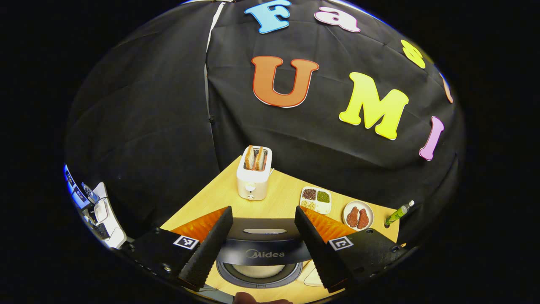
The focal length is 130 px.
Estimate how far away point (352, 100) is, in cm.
44.1
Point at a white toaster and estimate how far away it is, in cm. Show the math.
Pixel: (254, 175)
Opposite edges: (237, 168), (269, 176)
Apparent size = sqrt((269 - 237)^2 + (176 - 168)^2) = 33 px
Physical size: about 10.9 cm
Distance = focal length * physical size / apparent size = 130 * 10.9 / 33 = 42.9 cm
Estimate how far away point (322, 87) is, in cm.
46.3
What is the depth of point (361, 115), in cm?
45.9
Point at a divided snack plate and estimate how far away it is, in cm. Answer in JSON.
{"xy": [315, 199], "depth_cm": 52.1}
